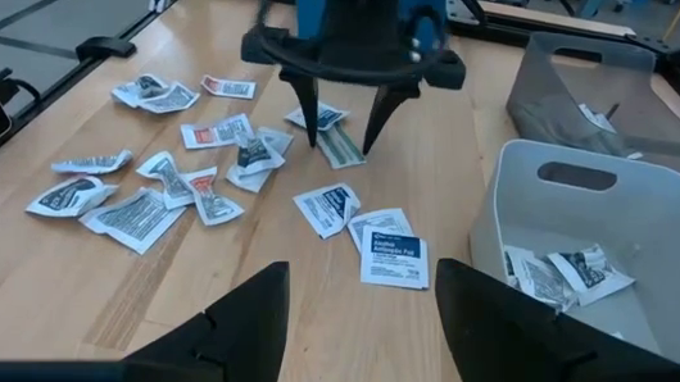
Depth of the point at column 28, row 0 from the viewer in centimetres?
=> around 217.5 cm
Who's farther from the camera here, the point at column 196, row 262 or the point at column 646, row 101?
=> the point at column 646, row 101
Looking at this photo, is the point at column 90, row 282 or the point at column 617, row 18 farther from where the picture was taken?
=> the point at column 617, row 18
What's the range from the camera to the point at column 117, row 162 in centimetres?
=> around 33.4 cm
